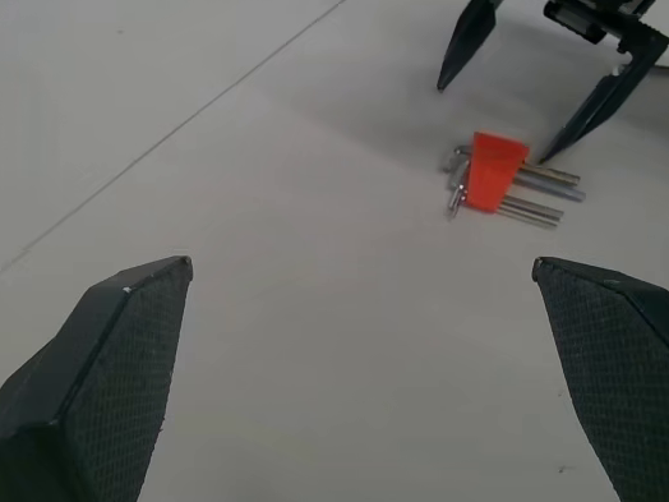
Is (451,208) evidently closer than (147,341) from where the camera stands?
No

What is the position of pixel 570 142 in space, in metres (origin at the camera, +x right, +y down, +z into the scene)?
(0.120, -0.055, 0.258)

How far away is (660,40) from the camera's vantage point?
0.24 metres

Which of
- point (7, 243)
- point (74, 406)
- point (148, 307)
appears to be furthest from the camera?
point (7, 243)

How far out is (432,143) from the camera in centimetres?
27.6

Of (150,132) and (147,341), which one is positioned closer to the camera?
(147,341)

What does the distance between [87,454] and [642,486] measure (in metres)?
0.07

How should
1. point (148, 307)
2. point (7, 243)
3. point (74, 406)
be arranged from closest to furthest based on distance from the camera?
point (74, 406) → point (148, 307) → point (7, 243)

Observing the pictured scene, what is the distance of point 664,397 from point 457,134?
22.9cm

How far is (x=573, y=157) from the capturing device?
0.27 metres

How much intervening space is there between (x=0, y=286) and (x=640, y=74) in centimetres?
32.0

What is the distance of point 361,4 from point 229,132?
16.1 cm

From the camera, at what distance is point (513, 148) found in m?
0.26

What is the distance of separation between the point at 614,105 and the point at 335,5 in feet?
0.70

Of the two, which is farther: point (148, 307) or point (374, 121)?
point (374, 121)

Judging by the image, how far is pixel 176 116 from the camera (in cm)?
29.6

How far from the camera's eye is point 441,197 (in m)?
0.25

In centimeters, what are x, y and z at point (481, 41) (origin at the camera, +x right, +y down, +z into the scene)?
(8.4, -12.0, 28.6)

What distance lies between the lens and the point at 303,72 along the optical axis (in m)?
0.32

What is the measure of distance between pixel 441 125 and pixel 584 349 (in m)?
0.21

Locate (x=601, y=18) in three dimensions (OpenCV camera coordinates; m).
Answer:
(0.135, -0.117, 0.252)

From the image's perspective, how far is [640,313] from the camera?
7.3 centimetres

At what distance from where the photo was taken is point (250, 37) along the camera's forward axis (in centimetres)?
34.4
